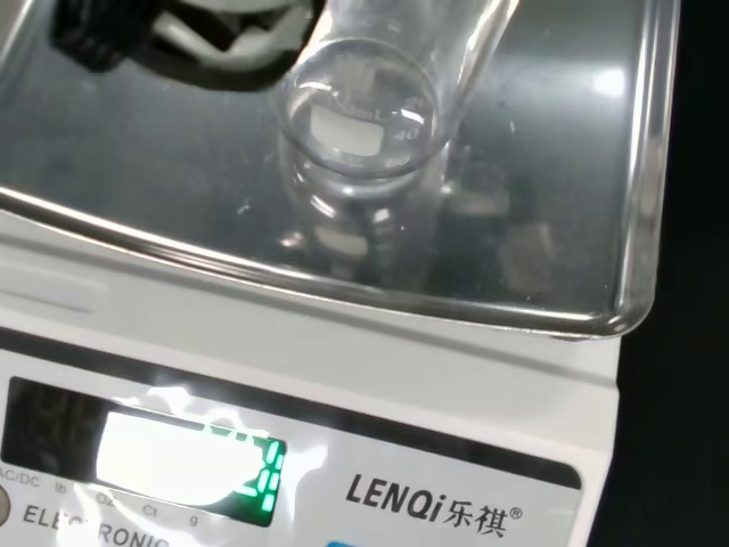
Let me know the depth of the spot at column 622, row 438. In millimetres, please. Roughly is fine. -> 231 mm.
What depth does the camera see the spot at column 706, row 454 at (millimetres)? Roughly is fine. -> 231 mm.
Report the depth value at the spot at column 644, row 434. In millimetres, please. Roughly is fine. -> 232 mm.
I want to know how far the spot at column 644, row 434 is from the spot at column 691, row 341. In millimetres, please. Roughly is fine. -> 38 mm.
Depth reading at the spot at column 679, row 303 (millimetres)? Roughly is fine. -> 246 mm.
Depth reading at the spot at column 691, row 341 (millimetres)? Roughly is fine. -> 243 mm.
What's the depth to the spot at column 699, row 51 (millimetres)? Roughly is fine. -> 278 mm.
